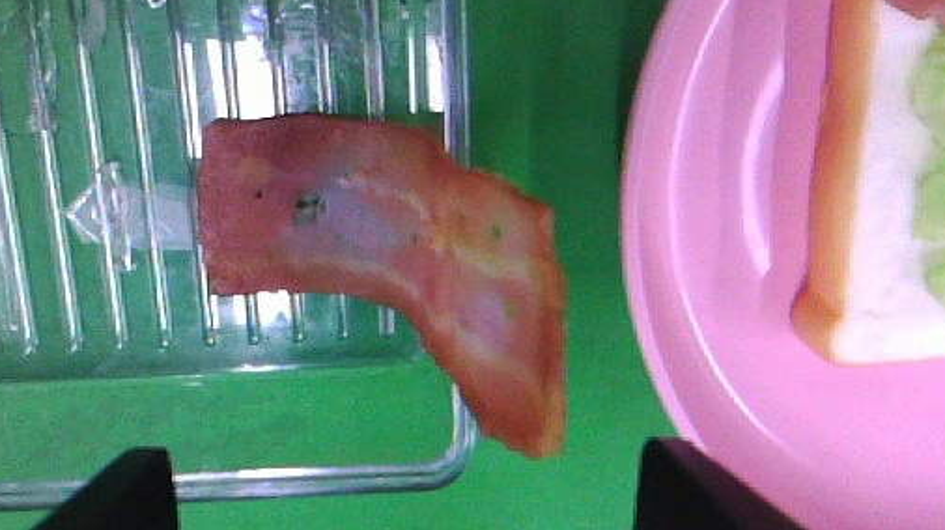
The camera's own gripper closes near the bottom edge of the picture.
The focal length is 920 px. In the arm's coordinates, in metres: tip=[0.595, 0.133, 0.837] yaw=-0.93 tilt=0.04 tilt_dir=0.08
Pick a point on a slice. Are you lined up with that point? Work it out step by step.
Slice: pixel (320, 204)
Spot straight below the gripper: (385, 275)
Offset right in the image ≈ -0.015 m
Offset up in the image ≈ 0.014 m
Image right, in the arm's axes = (cos(yaw), sin(yaw)) = (cos(-0.93), sin(-0.93)) = (0.598, -0.802)
Image up, in the arm's axes = (-sin(yaw), cos(yaw)) = (0.802, 0.598)
Move = offset right × image right + offset up × image up = -0.015 × (0.598, -0.802) + 0.014 × (0.802, 0.598) = (0.002, 0.020) m
Goal = tip + move = (0.595, 0.133) + (0.002, 0.020) = (0.597, 0.153) m
Distance to move = √(0.002² + 0.020²) = 0.02010 m
Lined up (within 0.02 m)? 0.02010 ≥ 0.02, so no
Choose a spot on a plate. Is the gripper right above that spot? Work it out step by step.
Plate: pixel (880, 456)
Spot straight below the gripper: (385, 275)
Offset right in the image ≈ 0.123 m
Offset up in the image ≈ -0.046 m
Image right, in the arm's axes = (cos(yaw), sin(yaw)) = (cos(-0.93), sin(-0.93)) = (0.598, -0.802)
Image up, in the arm's axes = (-sin(yaw), cos(yaw)) = (0.802, 0.598)
Move = offset right × image right + offset up × image up = 0.123 × (0.598, -0.802) + (-0.046) × (0.802, 0.598) = (0.037, -0.126) m
Goal = tip + move = (0.595, 0.133) + (0.037, -0.126) = (0.632, 0.007) m
Distance to move = √(0.037² + (-0.126)²) = 0.131 m
Lined up (within 0.02 m)? 0.131 ≥ 0.02, so no
